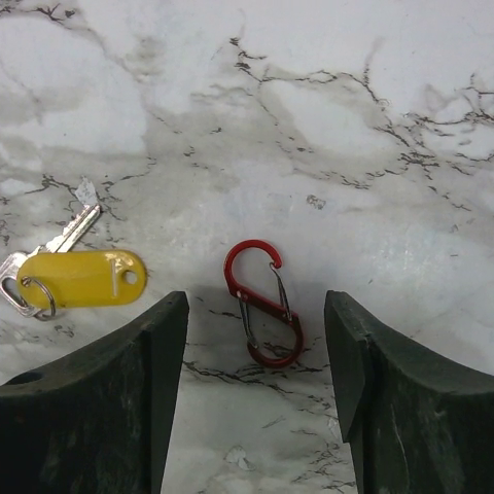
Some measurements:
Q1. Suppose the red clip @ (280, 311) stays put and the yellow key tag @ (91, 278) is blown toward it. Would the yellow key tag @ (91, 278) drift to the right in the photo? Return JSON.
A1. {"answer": "yes"}

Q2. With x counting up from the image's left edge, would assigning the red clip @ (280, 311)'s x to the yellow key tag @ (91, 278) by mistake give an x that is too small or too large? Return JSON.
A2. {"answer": "too large"}

